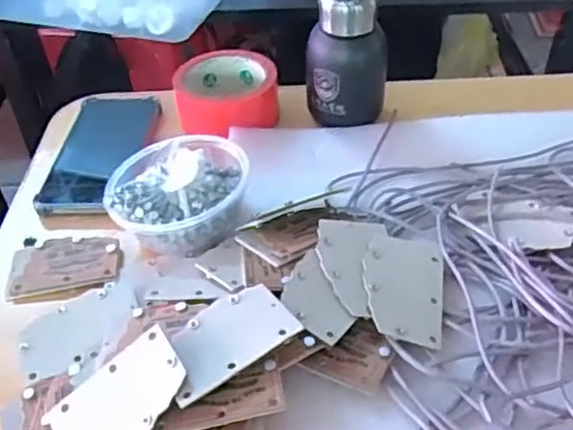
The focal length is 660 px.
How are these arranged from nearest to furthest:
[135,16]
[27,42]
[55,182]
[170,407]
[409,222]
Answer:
[170,407] < [409,222] < [55,182] < [135,16] < [27,42]

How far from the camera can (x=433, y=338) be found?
0.418 metres

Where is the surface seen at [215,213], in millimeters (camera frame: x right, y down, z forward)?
(-53, -1, 488)

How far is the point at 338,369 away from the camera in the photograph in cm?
41.0

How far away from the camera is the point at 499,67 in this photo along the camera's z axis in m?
1.135

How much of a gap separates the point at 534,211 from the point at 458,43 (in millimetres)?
709

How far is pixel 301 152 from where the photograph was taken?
1.947ft

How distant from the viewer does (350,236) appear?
0.468 m

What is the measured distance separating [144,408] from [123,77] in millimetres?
1053

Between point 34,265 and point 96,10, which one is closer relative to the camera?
point 34,265

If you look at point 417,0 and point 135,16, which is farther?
point 417,0

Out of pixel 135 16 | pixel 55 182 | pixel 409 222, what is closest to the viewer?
pixel 409 222

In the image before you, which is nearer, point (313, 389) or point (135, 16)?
point (313, 389)

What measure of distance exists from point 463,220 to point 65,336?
0.299 metres

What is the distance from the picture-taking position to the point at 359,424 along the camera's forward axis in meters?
0.388

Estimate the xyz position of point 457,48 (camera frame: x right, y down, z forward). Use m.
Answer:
(0.296, -0.288, 1.132)

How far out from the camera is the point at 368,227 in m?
0.477

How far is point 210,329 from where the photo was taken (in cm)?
40.2

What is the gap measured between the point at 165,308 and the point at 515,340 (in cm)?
23.1

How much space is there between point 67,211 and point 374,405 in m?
0.319

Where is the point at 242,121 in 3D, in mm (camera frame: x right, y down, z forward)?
(-41, -87, 614)

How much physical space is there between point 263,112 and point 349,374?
0.299 m

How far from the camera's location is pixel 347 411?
1.287ft
